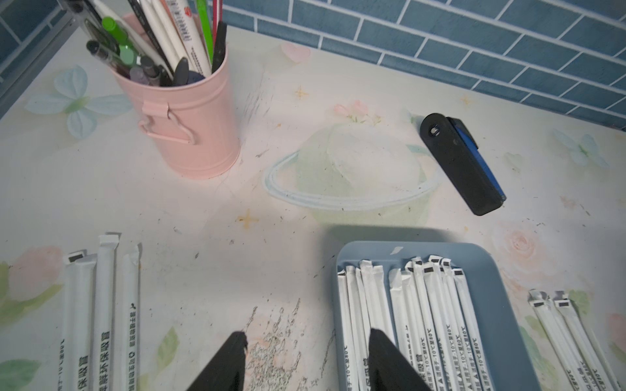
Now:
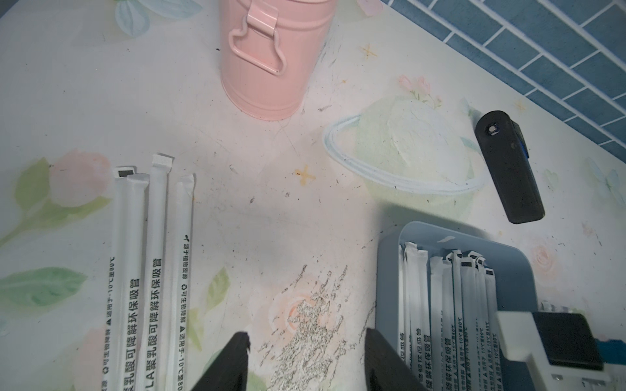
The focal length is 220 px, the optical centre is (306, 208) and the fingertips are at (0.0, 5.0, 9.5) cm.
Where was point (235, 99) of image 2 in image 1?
[174, 168]
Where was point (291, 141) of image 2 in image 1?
[231, 191]
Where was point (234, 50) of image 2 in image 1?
[149, 134]
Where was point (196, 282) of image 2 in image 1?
[146, 347]
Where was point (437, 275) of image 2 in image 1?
[396, 288]
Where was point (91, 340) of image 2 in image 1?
out of view
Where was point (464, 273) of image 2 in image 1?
[428, 280]
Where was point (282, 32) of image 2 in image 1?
[178, 113]
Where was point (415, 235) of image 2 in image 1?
[362, 253]
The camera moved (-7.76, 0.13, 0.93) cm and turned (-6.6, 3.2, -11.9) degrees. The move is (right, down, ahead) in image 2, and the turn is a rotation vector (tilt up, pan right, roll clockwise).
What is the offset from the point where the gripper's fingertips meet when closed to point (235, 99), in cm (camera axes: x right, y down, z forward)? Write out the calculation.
In image 1: (174, 168)
Lens distortion: small
Corrected for the turn = (174, 168) rotated by (6.6, -3.2, 11.9) degrees = (166, 109)
Disparity in x = 166 - 235 = -69 px
Pixels from centre = 166 - 306 = -140 px
Depth = (focal length * move right - pixels from centre * move ahead) / disparity = (220 * (-7.76) - (-140) * 0.93) / (-69) = (-1707.2 - (-130.2)) / (-69) = -1577 / (-69) = 22.9 cm
Right of the camera ~ -7.4 cm
Down from the camera ~ -10.7 cm
From the fingertips = (right, down, depth) - fingertips = (-7.4, -10.7, 22.9) - (0.0, 5.0, 9.5) = (-7.4, -15.7, 13.4) cm
Between the fingers? no
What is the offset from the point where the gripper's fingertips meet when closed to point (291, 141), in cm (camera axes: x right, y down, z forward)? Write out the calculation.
In image 1: (231, 191)
Lens distortion: small
Corrected for the turn = (231, 191) rotated by (6.6, -3.2, 11.9) degrees = (223, 148)
Disparity in x = 223 - 291 = -68 px
Pixels from centre = 223 - 306 = -83 px
Depth = (focal length * move right - pixels from centre * move ahead) / disparity = (220 * (-7.76) - (-83) * 0.93) / (-68) = (-1707.2 - (-77.19)) / (-68) = -1630.01 / (-68) = 24.0 cm
Right of the camera ~ -1.6 cm
Down from the camera ~ -6.9 cm
From the fingertips = (right, down, depth) - fingertips = (-1.6, -6.9, 24.0) - (0.0, 5.0, 9.5) = (-1.6, -11.9, 14.5) cm
Between the fingers? no
